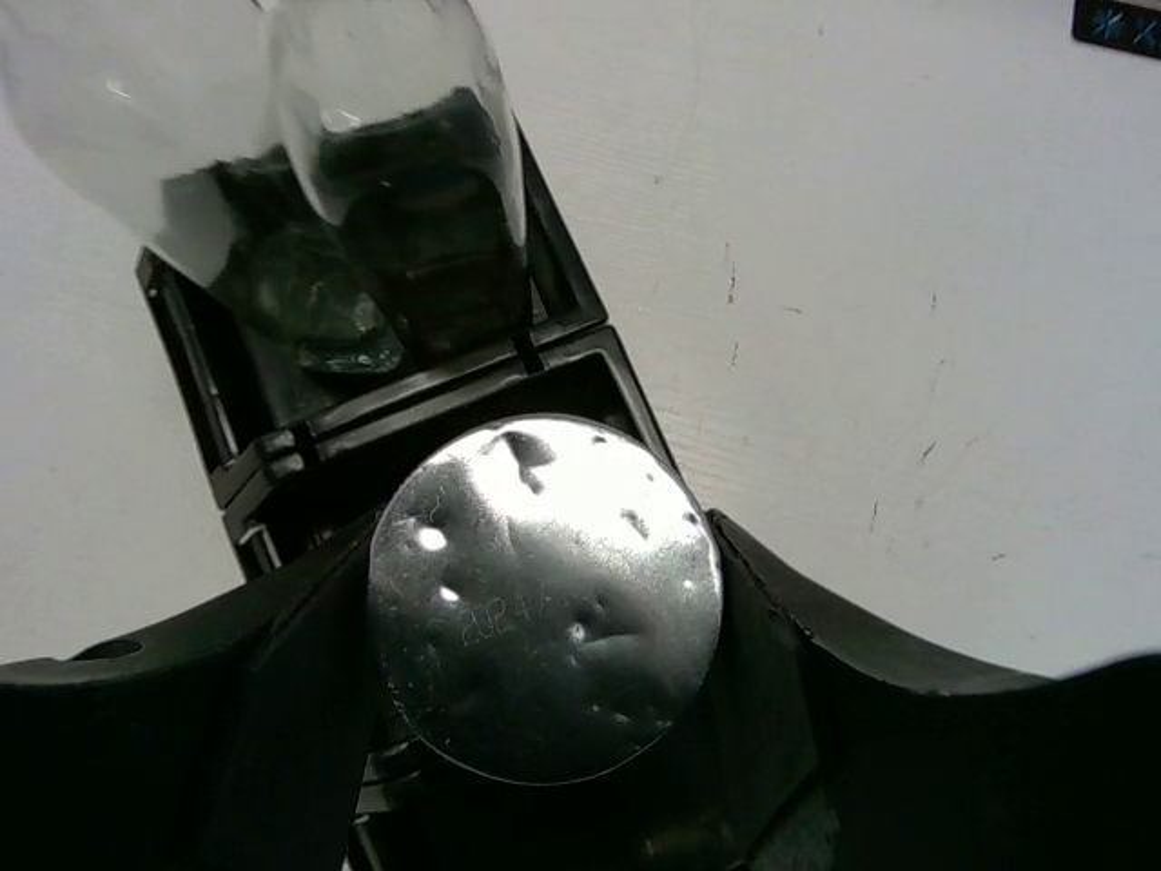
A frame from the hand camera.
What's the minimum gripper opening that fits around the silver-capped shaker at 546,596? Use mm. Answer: approx. 55 mm
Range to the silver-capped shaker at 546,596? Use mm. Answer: approx. 109 mm
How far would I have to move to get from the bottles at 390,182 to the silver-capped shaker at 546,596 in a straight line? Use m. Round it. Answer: approx. 0.11 m
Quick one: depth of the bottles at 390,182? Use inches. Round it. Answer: approx. 7 in
